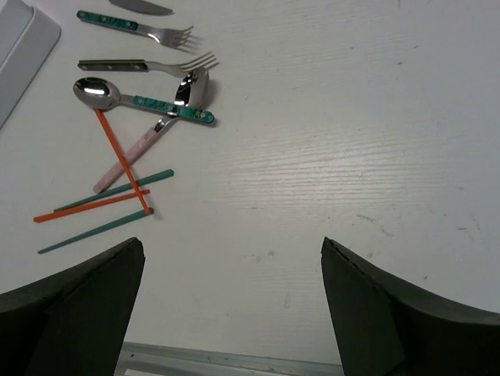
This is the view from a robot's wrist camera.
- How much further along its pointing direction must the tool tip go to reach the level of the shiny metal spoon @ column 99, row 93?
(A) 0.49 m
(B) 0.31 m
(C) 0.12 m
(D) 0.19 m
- (B)
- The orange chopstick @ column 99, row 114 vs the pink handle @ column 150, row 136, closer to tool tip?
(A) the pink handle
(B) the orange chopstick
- (A)
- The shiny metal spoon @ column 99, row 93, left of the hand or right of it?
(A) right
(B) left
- (B)
